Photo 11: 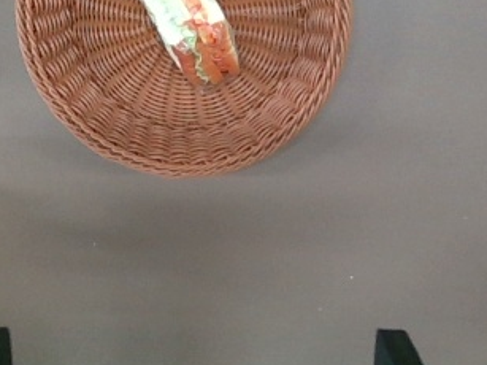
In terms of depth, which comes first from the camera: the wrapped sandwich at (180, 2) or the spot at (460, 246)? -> The wrapped sandwich at (180, 2) is closest.
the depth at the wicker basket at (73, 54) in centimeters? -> The wicker basket at (73, 54) sits about 57.4 centimeters away.
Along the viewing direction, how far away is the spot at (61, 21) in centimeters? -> That's 56.1 centimeters.
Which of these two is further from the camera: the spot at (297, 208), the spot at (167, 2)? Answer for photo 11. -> The spot at (297, 208), I'd say.
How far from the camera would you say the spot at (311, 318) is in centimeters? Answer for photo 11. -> Depth: 67.7 centimeters.
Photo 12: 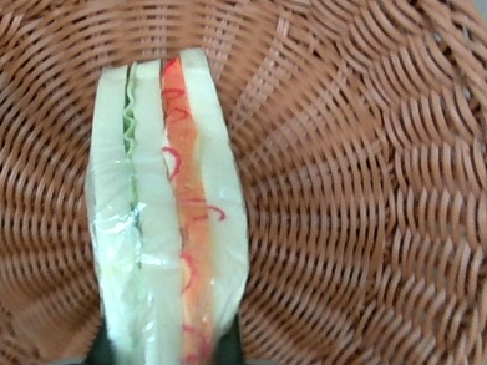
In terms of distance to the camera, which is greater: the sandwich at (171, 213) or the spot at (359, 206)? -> It's the spot at (359, 206).
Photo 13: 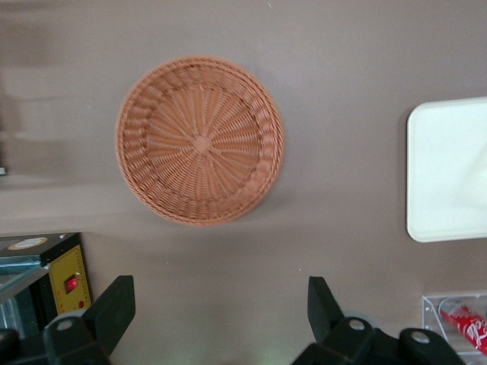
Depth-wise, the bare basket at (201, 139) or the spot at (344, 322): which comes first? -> That would be the spot at (344, 322).
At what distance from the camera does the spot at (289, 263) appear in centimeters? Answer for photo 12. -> 24.2 centimeters or so.
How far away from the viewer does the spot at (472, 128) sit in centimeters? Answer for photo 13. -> Depth: 54.3 centimeters.
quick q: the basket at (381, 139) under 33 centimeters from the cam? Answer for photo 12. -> yes
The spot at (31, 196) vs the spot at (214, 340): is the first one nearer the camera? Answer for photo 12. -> no
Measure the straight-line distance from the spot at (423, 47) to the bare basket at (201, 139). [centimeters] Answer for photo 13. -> Estimated: 43.3 centimeters.
